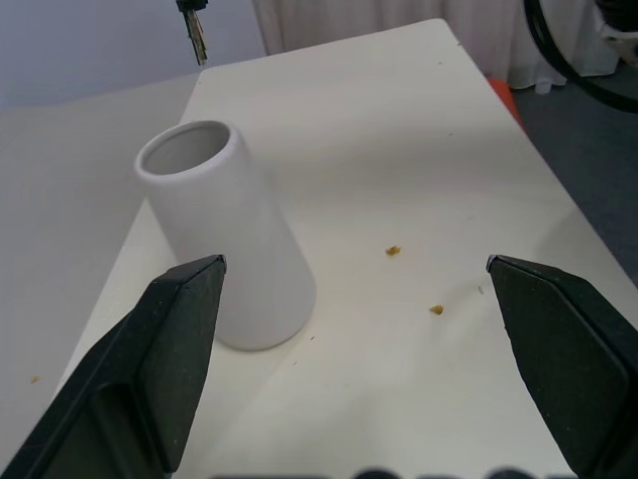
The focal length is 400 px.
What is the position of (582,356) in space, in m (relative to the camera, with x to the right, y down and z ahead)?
(0.046, 0.020, 0.068)

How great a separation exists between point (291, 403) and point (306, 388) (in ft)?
0.042

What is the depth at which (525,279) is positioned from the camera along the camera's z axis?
0.087 m

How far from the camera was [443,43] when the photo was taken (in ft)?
1.844

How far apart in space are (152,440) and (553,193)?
1.111ft

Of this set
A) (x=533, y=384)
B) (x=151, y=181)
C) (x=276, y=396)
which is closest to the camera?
(x=533, y=384)

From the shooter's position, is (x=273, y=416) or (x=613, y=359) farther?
(x=273, y=416)

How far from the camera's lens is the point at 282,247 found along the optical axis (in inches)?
9.94

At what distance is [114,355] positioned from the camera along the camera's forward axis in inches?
2.42

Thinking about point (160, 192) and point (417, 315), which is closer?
point (160, 192)

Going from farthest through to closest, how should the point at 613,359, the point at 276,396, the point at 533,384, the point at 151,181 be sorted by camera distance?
the point at 276,396 → the point at 151,181 → the point at 533,384 → the point at 613,359

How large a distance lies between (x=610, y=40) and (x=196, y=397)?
293 mm

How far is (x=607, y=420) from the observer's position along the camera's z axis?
0.206ft

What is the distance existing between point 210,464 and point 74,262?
0.847 feet

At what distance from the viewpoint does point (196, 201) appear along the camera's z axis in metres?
0.205

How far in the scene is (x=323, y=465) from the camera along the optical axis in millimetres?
211

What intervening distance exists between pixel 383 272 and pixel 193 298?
227mm

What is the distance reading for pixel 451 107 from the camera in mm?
437

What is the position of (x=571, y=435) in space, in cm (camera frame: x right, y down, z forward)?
(4.6, 3.5, 7.1)

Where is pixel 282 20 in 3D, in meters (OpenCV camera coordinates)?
(-0.116, -0.688, 1.239)

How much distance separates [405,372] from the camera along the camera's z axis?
0.237 metres

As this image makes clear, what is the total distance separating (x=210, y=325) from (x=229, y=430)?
0.574ft
